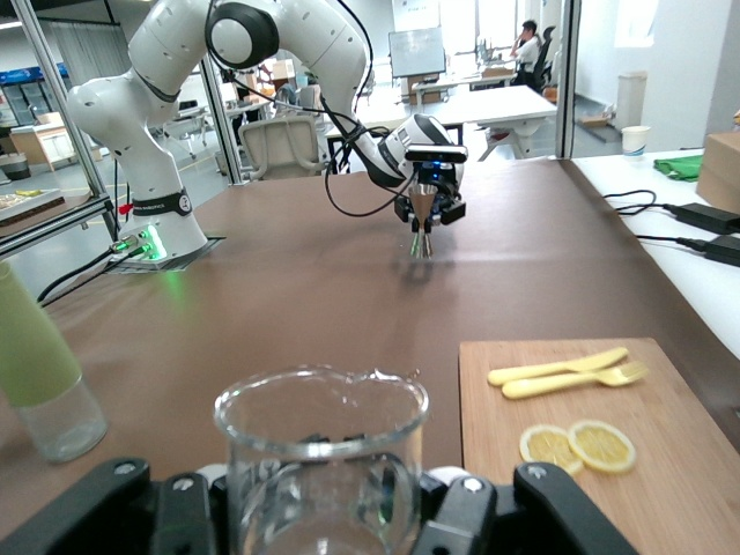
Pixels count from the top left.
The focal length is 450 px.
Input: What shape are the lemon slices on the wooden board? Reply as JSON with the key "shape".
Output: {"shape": "round"}
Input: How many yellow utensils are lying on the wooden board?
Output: There are two yellow utensils on the board.
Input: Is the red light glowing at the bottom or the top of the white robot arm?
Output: At the bottom, but it's green.
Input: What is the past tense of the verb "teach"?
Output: Taught
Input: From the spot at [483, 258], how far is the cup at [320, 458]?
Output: ~78 centimeters
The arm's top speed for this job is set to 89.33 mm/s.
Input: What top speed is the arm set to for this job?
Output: 89.33 mm/s
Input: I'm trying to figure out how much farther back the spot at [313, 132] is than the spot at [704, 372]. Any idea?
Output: ~202 centimeters
